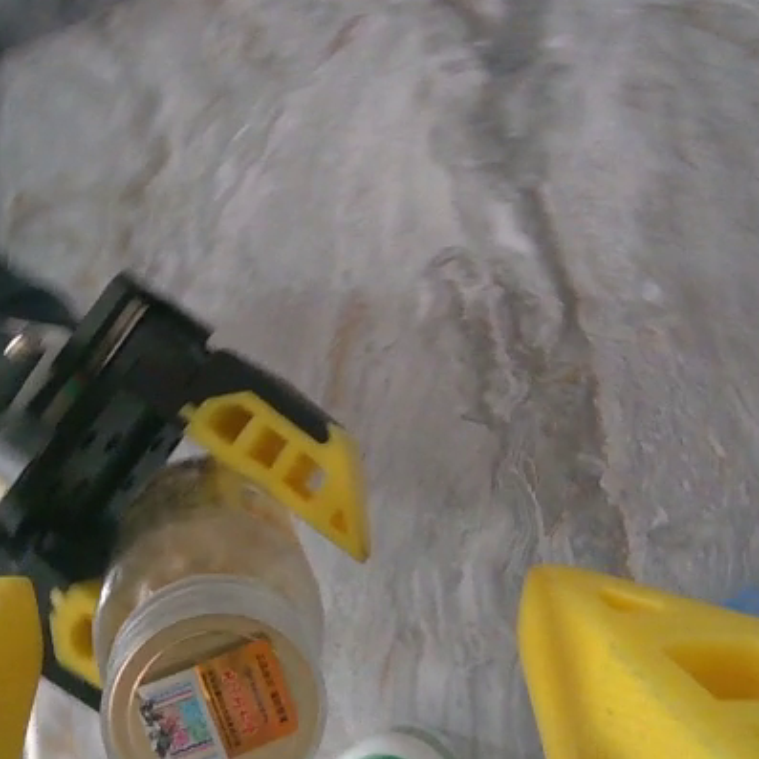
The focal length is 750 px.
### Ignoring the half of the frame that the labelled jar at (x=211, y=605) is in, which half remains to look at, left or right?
right

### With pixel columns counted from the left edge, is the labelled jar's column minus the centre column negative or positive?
negative

